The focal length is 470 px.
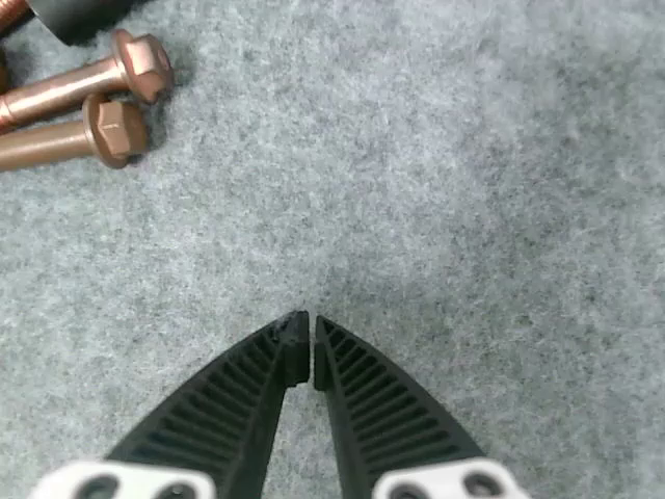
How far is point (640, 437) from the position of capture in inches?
5.23

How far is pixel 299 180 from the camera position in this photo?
0.459 ft

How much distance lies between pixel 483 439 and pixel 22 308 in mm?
138

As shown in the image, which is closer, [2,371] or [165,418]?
[165,418]

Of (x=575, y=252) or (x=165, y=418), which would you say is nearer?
(x=165, y=418)

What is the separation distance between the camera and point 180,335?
0.136m

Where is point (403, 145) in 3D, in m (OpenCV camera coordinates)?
(0.018, -0.031, 0.141)

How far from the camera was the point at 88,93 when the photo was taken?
0.435ft

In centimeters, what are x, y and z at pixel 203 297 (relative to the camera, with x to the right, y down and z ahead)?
(-4.1, 1.4, 13.7)

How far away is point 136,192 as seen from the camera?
0.140 m

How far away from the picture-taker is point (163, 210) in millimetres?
139

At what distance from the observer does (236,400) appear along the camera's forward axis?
0.304 ft

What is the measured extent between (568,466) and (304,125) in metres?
0.124

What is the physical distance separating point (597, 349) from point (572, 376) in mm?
11

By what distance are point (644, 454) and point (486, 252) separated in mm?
72

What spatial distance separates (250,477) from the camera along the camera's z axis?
3.31 inches

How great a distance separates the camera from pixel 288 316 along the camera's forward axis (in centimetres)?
12.8

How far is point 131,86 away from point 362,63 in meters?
0.066

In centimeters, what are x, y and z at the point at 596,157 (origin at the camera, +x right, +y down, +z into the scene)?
(7.5, -2.7, 14.0)

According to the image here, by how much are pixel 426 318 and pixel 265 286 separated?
0.048m
